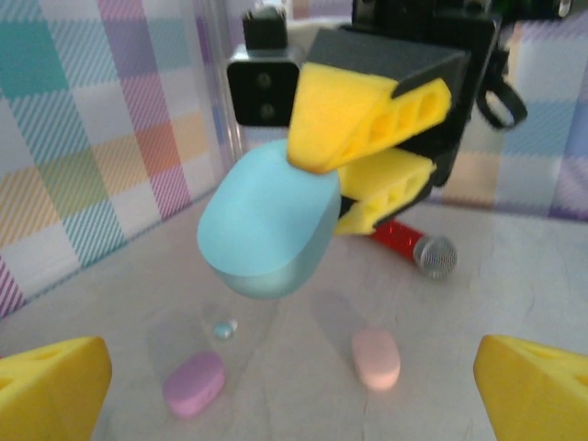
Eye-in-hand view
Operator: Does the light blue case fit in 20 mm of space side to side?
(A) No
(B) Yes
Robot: (A)
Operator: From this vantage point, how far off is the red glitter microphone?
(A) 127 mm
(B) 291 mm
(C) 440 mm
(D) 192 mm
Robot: (C)
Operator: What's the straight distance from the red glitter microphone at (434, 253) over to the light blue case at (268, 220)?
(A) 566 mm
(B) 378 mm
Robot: (B)
